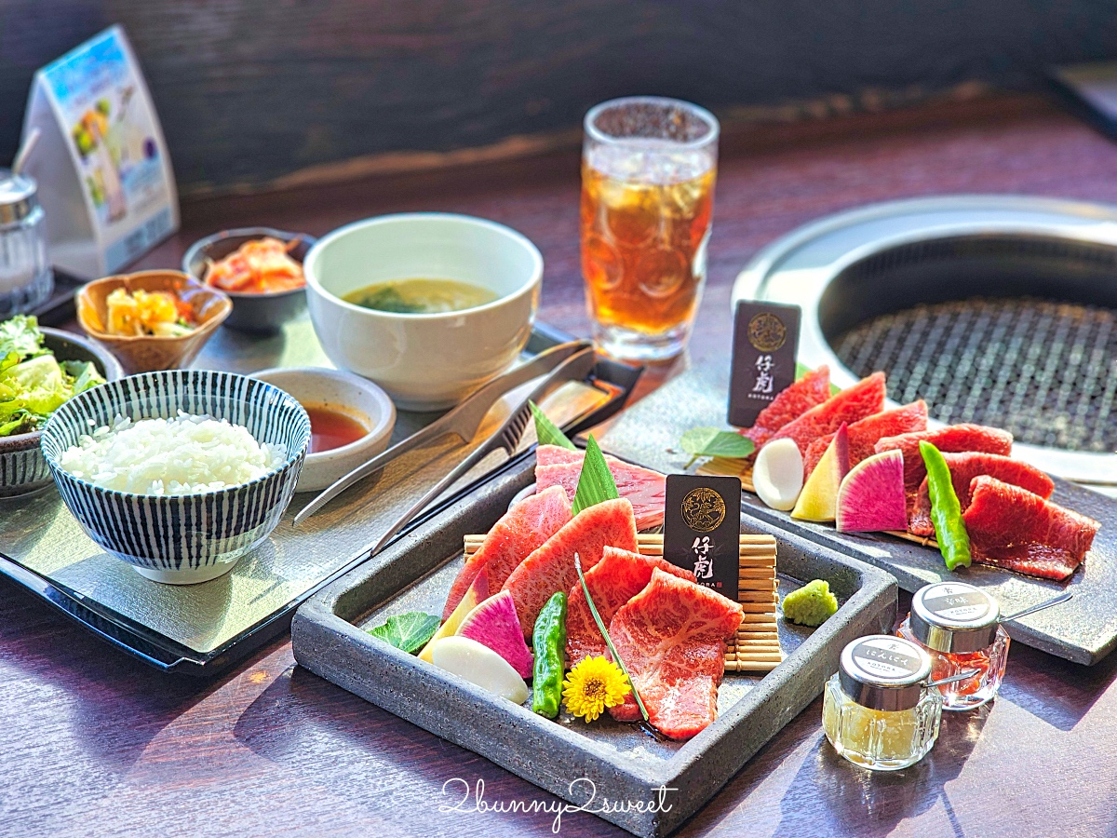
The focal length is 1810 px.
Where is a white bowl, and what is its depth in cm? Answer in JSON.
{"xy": [423, 337], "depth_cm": 87.4}
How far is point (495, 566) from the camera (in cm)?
77.7
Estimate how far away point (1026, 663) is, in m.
0.767
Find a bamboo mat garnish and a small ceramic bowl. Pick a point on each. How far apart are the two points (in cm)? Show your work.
Bamboo mat garnish: pixel (749, 597), depth ≈ 77.2 cm
Small ceramic bowl: pixel (181, 518), depth ≈ 74.1 cm
Difference in the image plane ≈ 23.8 cm
Depth difference = 77.2 - 74.1 = 3.1 cm
Total distance = √(difference in the image plane² + depth difference²) = √(23.8² + 3.1²) = 24.0 cm
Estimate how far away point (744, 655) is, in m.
0.748
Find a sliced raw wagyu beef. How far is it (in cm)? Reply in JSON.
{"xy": [674, 653], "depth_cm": 74.2}
